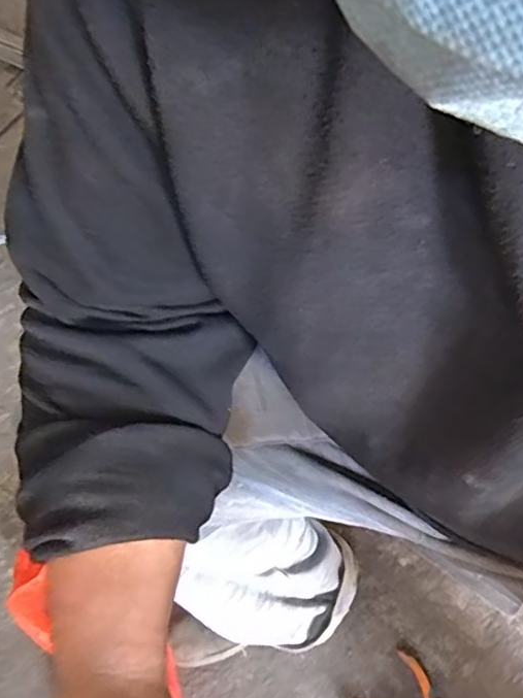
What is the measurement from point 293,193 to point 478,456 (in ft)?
0.49

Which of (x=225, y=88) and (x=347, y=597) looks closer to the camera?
(x=225, y=88)

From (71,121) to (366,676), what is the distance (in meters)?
0.75

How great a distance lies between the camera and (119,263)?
12.66 inches

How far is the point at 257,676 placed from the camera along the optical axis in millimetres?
783

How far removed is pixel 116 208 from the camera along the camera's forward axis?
293 millimetres

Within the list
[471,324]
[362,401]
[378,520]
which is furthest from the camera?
[378,520]

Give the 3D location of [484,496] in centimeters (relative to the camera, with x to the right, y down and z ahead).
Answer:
(11.3, 7.5, 29.6)

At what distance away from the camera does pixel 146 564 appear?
0.30 metres

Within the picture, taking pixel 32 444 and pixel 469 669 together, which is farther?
pixel 469 669

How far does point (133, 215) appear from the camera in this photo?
0.963ft

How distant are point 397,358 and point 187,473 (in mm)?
135

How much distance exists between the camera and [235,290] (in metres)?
0.30

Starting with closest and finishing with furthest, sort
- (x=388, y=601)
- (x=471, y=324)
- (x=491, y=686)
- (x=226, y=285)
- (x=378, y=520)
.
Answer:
(x=471, y=324) → (x=226, y=285) → (x=378, y=520) → (x=491, y=686) → (x=388, y=601)

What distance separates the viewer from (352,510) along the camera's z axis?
0.46 metres

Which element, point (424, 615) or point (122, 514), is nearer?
point (122, 514)

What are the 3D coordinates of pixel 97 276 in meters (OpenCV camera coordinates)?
(-0.087, -0.039, 0.331)

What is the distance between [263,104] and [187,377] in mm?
176

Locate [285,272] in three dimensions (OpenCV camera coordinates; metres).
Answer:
(0.011, -0.035, 0.274)

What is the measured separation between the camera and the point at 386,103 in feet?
0.70

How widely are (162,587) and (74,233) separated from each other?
18.6 centimetres

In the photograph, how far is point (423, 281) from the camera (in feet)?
0.85

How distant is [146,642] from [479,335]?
0.680 ft
